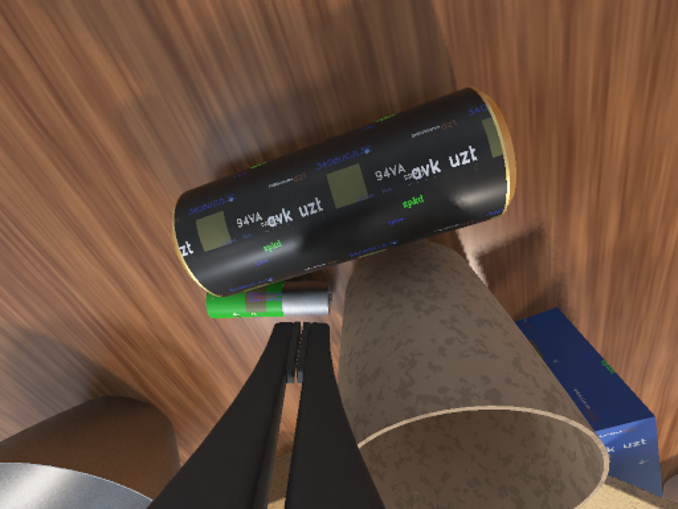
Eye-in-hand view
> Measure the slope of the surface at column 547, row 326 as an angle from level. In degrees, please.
90
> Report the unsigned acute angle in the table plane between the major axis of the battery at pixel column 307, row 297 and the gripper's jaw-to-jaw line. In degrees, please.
3
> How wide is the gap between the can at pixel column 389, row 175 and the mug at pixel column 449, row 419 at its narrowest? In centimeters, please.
1.5
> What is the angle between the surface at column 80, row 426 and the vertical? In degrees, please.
29
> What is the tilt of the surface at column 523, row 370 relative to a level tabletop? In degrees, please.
89
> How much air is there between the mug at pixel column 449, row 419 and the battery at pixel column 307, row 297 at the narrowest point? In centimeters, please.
0.7
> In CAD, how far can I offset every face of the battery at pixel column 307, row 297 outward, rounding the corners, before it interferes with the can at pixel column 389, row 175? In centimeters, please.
1.3
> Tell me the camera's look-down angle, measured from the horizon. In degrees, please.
60
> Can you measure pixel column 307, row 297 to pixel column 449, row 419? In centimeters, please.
10.1
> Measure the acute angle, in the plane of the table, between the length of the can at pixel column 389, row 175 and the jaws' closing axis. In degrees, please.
20
